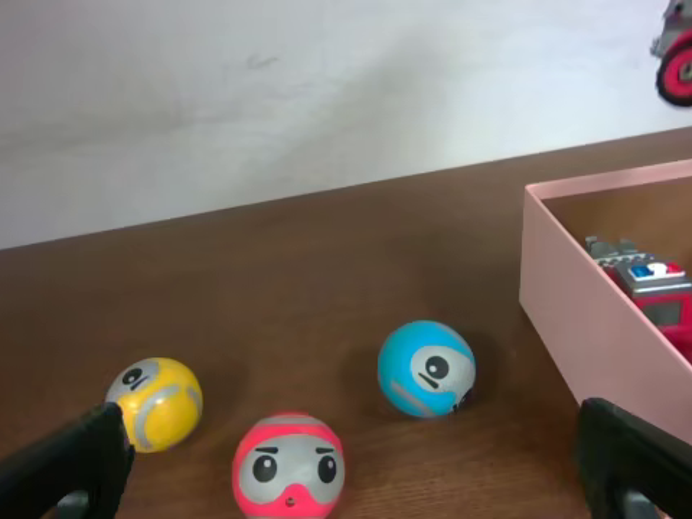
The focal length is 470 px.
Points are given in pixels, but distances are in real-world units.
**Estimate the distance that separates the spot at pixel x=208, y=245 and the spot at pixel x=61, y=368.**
0.197 metres.

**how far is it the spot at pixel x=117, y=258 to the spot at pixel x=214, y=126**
0.194 metres.

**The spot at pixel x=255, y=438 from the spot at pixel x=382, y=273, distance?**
0.233 metres.

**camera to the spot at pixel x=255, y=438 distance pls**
0.234 metres.

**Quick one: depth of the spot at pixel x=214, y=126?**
0.567 metres.

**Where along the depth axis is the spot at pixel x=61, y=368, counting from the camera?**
0.397 metres.

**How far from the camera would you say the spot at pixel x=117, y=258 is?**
0.552 metres.

